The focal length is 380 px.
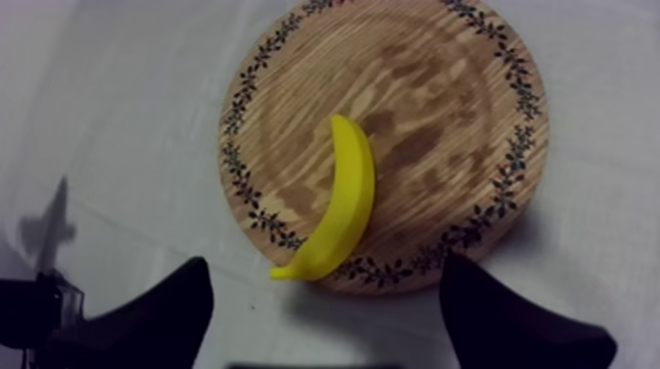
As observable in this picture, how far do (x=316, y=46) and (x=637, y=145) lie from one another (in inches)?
12.43

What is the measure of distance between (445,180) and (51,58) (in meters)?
0.767

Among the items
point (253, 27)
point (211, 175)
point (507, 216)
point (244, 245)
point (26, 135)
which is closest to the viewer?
point (507, 216)

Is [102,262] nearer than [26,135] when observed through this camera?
Yes

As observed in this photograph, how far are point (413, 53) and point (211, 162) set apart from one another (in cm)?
22.5

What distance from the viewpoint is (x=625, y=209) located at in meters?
0.247

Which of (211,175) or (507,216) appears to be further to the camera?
(211,175)

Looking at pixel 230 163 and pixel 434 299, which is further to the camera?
pixel 230 163

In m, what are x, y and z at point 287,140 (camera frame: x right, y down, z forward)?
(-0.049, -0.041, 0.348)

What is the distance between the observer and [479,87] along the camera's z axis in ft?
0.994

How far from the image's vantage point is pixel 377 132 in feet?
1.062

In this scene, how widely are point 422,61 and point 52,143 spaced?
1.889 ft

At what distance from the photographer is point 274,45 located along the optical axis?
0.373 m

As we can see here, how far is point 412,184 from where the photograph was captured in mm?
304

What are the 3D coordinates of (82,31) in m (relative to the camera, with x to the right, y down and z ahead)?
(-0.486, -0.290, 0.554)

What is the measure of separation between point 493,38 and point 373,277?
0.754 ft

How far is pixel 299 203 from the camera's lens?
0.328m

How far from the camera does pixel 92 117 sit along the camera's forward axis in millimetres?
467

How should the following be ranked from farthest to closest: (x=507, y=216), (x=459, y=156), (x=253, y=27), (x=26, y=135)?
1. (x=26, y=135)
2. (x=253, y=27)
3. (x=459, y=156)
4. (x=507, y=216)

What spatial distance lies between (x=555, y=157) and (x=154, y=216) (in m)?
0.397

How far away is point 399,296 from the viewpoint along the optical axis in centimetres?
28.8

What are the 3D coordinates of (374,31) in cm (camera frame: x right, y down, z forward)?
(3.3, -14.8, 34.6)

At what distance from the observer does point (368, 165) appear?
0.956 feet
